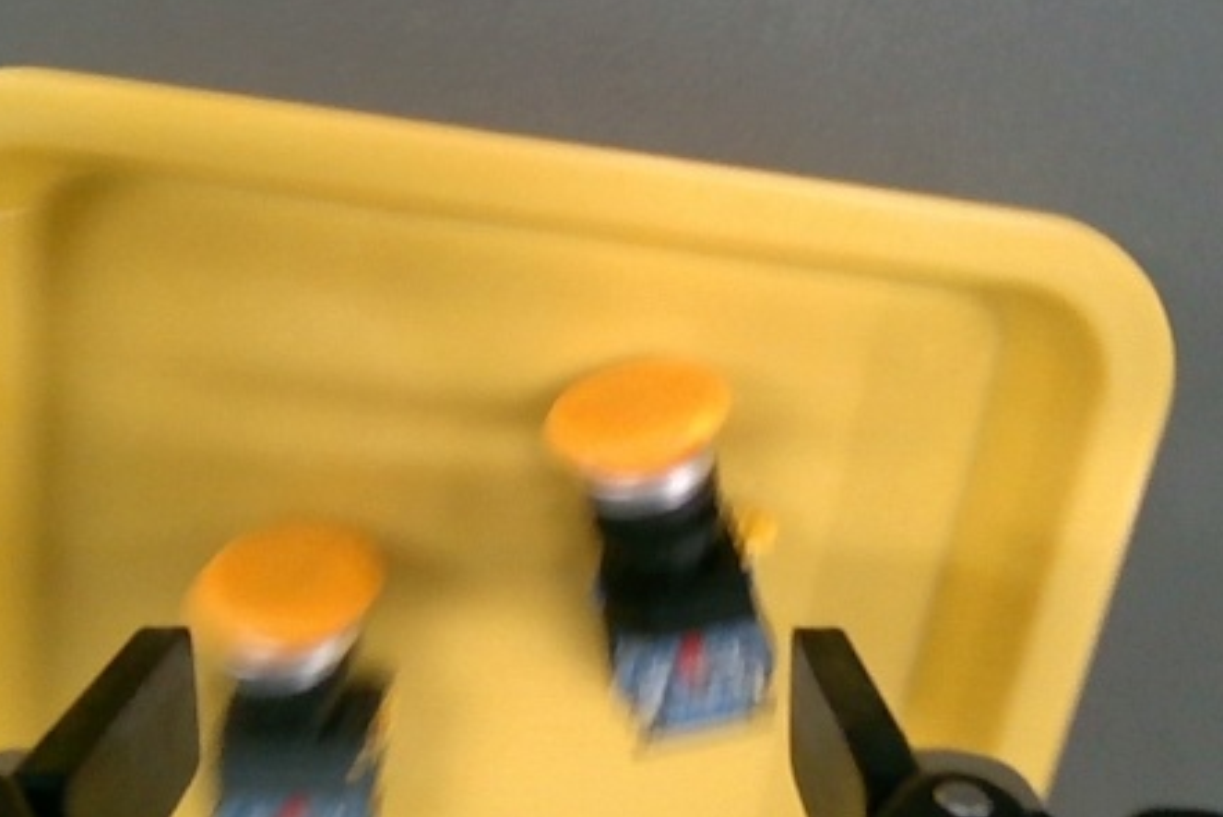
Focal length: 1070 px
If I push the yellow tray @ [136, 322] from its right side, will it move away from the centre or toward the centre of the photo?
Away from the centre
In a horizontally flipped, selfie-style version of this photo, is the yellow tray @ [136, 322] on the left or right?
Right
